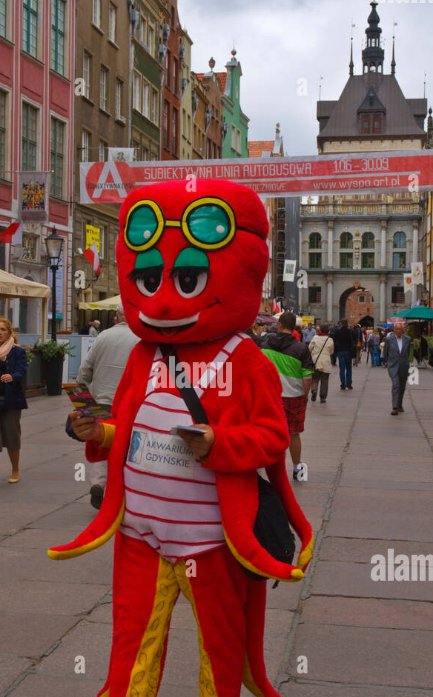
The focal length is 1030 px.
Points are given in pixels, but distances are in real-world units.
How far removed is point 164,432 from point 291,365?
6.67 metres

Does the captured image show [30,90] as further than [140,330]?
Yes

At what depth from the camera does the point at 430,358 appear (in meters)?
19.3

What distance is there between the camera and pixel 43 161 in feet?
102

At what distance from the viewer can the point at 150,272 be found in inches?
135

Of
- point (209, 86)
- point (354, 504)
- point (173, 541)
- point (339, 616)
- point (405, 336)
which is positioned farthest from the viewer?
point (209, 86)

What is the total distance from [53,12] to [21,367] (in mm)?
24995

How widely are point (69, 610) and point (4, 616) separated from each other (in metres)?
0.36

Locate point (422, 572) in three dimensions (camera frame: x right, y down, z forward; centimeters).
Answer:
(134, 145, 661)

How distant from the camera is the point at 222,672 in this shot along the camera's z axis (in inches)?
129

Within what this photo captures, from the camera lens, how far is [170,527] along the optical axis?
129 inches

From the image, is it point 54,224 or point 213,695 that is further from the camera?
point 54,224

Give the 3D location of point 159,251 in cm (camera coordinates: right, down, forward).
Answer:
(-19, -32, 341)

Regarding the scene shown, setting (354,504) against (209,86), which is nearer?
(354,504)

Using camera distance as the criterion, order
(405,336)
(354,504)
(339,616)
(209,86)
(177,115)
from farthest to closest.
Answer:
(209,86)
(177,115)
(405,336)
(354,504)
(339,616)

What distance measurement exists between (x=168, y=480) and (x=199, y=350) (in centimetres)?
44

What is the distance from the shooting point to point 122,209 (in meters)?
3.54

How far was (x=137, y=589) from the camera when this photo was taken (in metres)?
3.29

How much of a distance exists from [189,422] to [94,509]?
5.57 metres

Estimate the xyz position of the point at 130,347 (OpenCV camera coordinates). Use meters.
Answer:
(-0.68, -0.01, 8.08)

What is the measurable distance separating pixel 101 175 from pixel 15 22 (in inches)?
304

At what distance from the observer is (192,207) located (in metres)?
3.41

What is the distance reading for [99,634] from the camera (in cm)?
507
